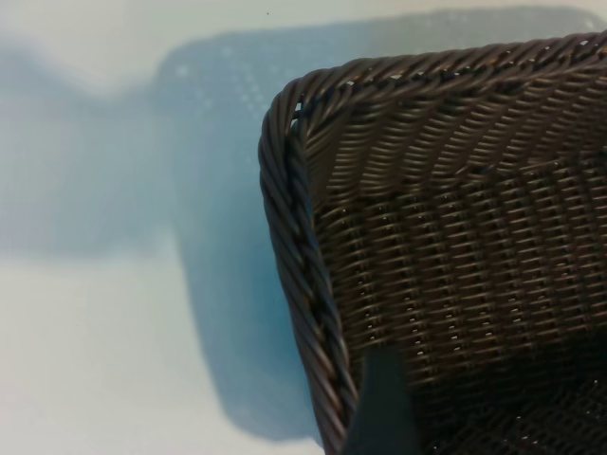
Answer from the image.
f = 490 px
What's the depth of the point at column 495, row 198 in this frame? Report lengths in centimetres. Return JSON.
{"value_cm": 33.1}

Is distance camera to the point at column 527, row 214 smaller than 60 centimeters? Return JSON.
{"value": true}

Would the point at column 69, row 116 be more than 40 centimeters from the camera in this shot? Return JSON.
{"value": false}

How far is the point at column 169, row 16 to the point at column 232, row 56? Report lengths in centimetres. Return JSON.
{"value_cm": 4.5}

